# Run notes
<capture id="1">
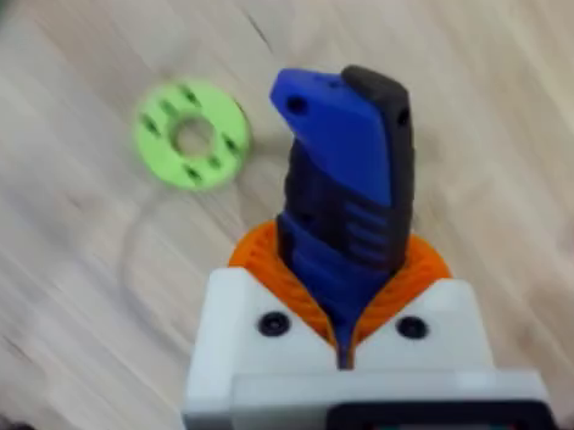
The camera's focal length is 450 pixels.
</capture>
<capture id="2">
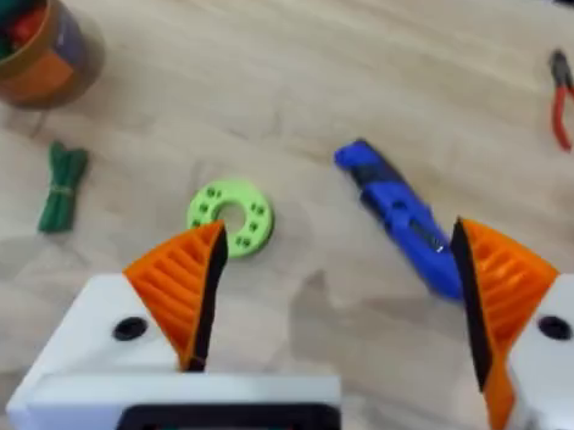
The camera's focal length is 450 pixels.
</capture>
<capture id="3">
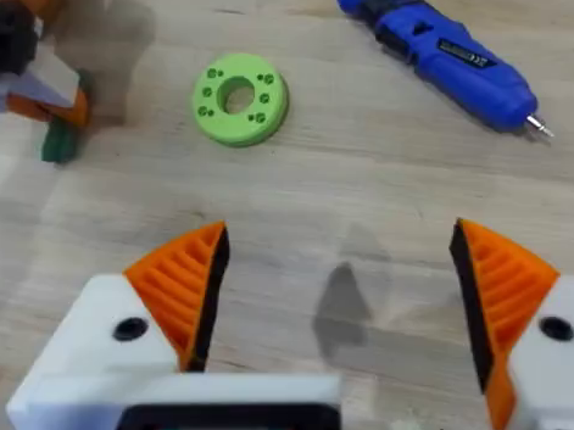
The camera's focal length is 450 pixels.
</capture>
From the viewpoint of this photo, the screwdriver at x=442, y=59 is 35.5 centimeters away.
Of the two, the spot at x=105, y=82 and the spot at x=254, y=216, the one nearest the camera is the spot at x=254, y=216.
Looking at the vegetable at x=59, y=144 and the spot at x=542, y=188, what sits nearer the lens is the spot at x=542, y=188.
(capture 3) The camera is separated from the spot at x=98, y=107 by 48.1 centimeters.
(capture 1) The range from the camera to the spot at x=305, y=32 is 38.2 centimeters.
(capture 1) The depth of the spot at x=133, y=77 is 38.0 centimeters.
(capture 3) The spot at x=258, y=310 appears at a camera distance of 40.0 centimeters.
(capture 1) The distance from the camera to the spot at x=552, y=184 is 41.9 centimeters.
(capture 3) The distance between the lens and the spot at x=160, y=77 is 46.9 centimeters.
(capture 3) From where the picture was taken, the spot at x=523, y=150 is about 36.5 centimeters away.
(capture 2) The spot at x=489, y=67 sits 52.2 centimeters from the camera.
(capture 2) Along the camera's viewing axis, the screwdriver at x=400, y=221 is 44.8 centimeters out.
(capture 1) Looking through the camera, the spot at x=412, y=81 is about 39.4 centimeters away.
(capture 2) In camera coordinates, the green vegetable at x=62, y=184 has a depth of 50.7 centimeters.
